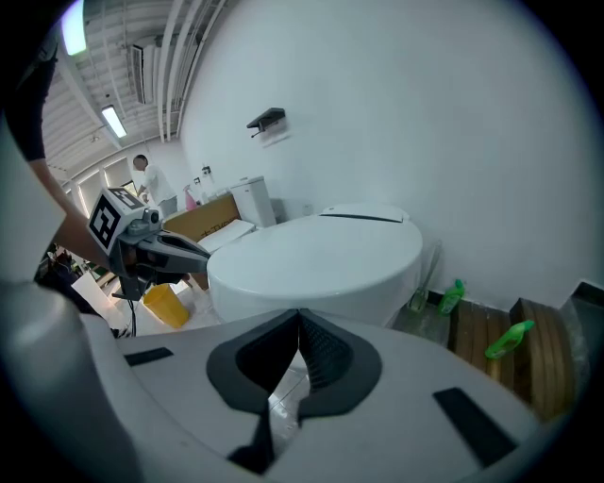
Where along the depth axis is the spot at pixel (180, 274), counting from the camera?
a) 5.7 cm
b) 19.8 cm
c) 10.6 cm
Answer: b
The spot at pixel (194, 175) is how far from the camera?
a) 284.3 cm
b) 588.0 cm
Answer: a
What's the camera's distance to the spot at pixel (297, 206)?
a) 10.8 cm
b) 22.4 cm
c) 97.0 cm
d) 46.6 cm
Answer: c
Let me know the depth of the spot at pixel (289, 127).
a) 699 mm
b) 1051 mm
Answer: a
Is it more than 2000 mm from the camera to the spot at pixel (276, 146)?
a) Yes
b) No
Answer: b
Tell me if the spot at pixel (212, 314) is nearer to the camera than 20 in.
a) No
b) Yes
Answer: a
